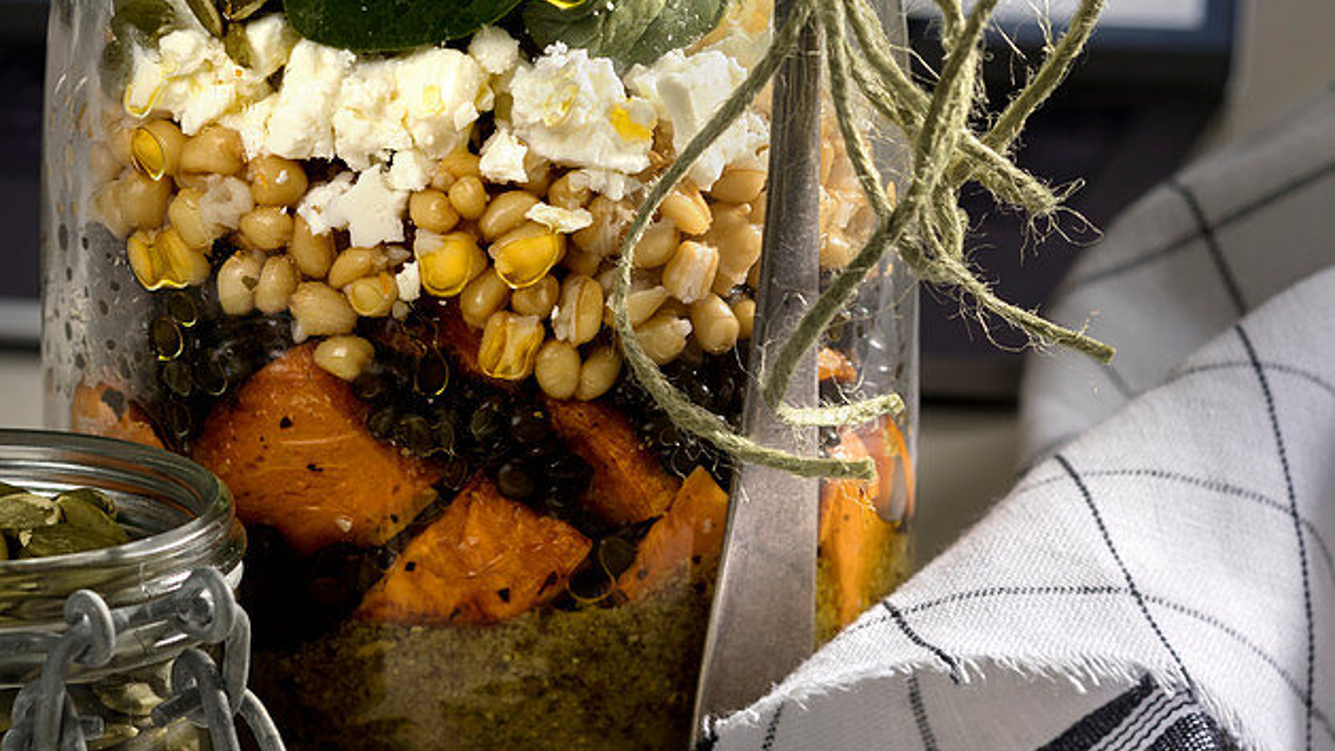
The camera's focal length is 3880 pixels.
Q1. Give me the depth of the surface at (538, 338).
A1. About 467mm from the camera.

Q2. camera to the metal wire clasp at (194, 705) distance pls
A2. About 443mm.

Q3. Determine whether the roasted sweet potato chunk at (310, 459) is positioned at a distance of less than 240mm from the camera. True or false?
A3. false

Q4. Any idea how far the metal wire clasp at (194, 705) is from the surface at (538, 338)?
A4. Roughly 61mm.

